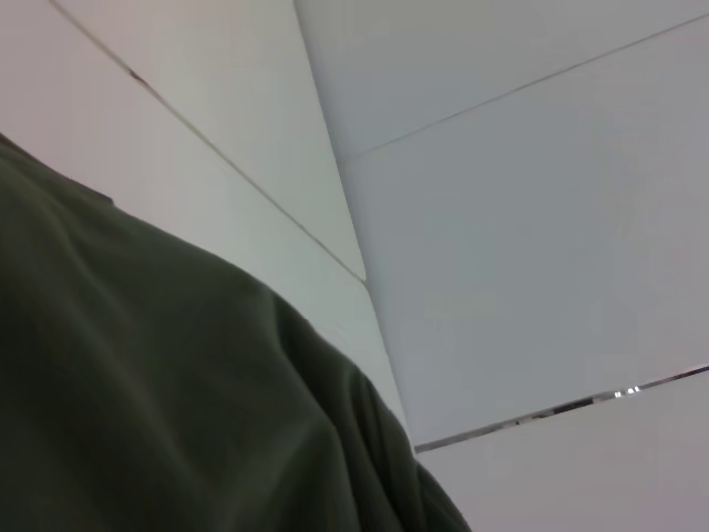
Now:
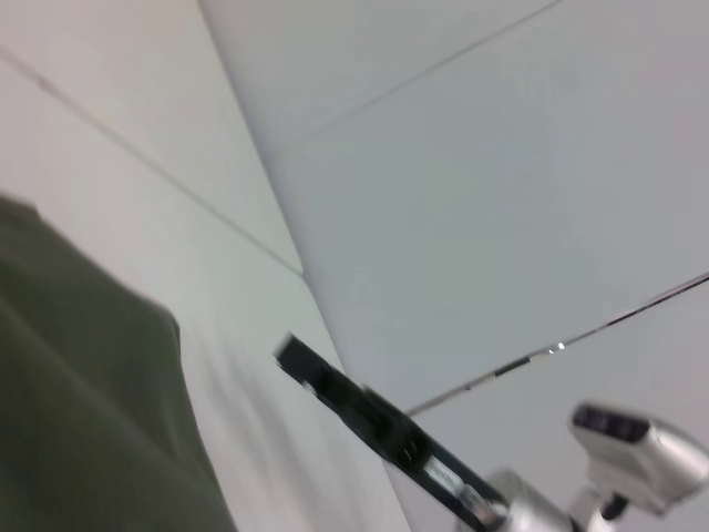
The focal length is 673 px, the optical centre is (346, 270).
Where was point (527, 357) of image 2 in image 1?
[589, 399]
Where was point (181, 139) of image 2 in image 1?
[261, 135]
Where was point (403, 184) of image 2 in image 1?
[479, 201]
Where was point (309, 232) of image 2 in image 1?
[375, 238]
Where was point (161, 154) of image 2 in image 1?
[240, 151]
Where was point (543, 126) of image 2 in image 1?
[635, 157]
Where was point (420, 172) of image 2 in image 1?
[498, 190]
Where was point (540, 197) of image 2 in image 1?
[623, 232]
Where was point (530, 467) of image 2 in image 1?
[578, 513]
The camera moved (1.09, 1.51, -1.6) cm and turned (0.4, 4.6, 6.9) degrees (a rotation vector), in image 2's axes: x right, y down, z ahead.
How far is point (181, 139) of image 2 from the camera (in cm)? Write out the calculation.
In image 1: (261, 135)
Lens distortion: small
Corrected for the turn = (261, 135) rotated by (-0.4, -4.6, -6.9) degrees = (190, 153)
Shift in y = 153 - 139 = 14 px
Pixels from centre = 153 - 270 = -117 px
Depth = (focal length * move down - pixels from centre * move ahead) / shift = (673 * 1.51 - (-117) * (-1.6)) / 14 = (1016.23 - 187.2) / 14 = 829.03 / 14 = 59.2 cm
